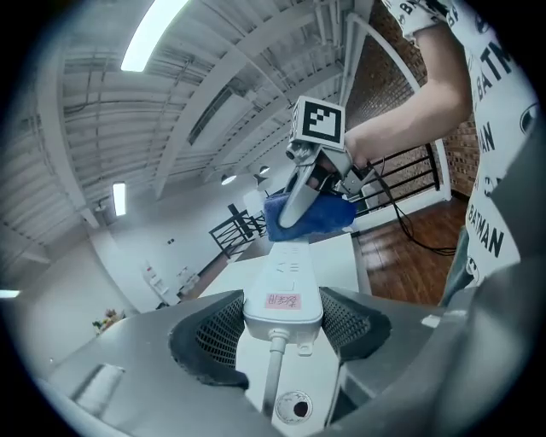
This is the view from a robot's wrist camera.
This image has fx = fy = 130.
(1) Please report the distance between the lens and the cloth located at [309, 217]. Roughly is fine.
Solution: approx. 20 cm
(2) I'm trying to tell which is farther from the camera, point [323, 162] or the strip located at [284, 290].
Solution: point [323, 162]
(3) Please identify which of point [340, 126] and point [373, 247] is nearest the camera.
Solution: point [340, 126]
